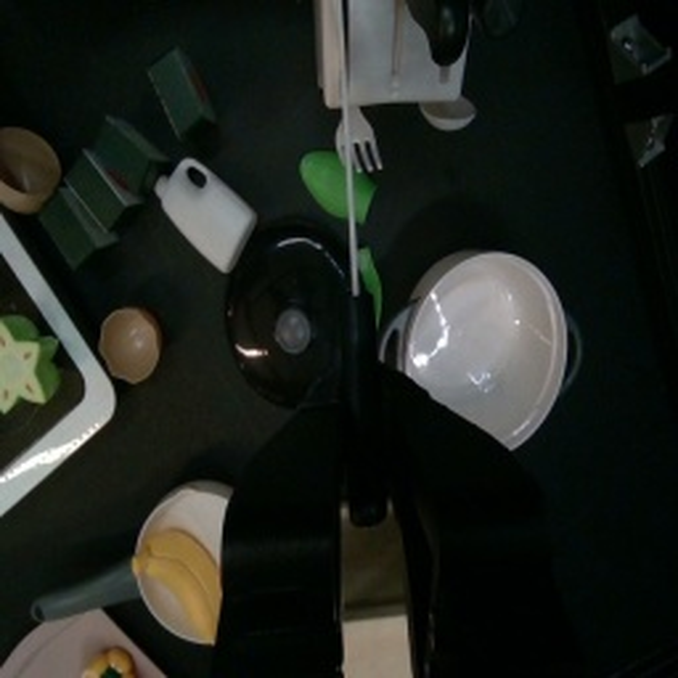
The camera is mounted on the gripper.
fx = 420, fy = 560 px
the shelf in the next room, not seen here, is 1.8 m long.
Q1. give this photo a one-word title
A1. kitchenware

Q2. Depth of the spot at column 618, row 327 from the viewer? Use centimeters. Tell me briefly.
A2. Somewhere near 34.5 centimetres.

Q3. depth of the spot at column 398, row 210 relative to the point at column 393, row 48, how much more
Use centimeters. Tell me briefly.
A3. Estimated 12.5 centimetres.

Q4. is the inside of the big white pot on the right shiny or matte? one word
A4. shiny

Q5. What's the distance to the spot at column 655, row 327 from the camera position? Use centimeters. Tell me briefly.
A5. About 34.5 centimetres from the camera.

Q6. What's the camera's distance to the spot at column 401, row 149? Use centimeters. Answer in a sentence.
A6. It's about 31.1 centimetres away.

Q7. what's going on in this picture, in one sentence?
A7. a black gripper holds a thin blade-like utensil over a dark surface scattered with toy food, pots and other kitchen items.

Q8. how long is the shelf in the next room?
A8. the shelf is 1.8 m long.

